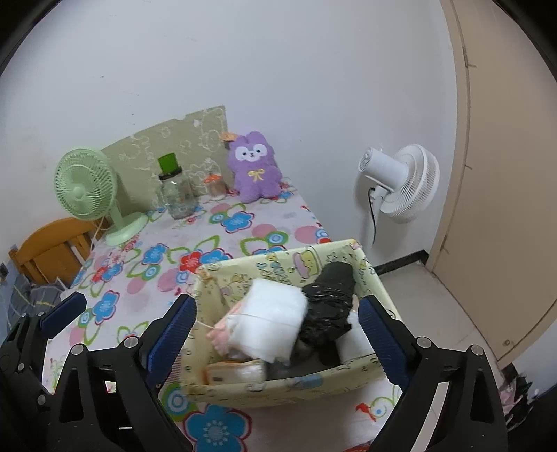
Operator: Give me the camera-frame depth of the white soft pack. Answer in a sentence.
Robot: The white soft pack is at a depth of 20.3 centimetres.
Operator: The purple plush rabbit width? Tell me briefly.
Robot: The purple plush rabbit has a width of 13.0 centimetres.
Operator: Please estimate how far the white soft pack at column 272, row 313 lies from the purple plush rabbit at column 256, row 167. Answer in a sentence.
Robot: The 3D distance between the white soft pack and the purple plush rabbit comes to 45.0 centimetres.
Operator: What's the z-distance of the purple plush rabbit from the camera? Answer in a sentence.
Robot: The estimated depth of the purple plush rabbit from the camera is 56.2 centimetres.
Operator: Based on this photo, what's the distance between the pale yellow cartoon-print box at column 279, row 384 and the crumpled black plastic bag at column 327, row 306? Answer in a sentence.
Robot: The distance separating the pale yellow cartoon-print box and the crumpled black plastic bag is roughly 9.1 centimetres.
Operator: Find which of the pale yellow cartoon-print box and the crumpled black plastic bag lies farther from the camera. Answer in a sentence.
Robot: In this photo, of the pale yellow cartoon-print box and the crumpled black plastic bag, the more distant one is the crumpled black plastic bag.
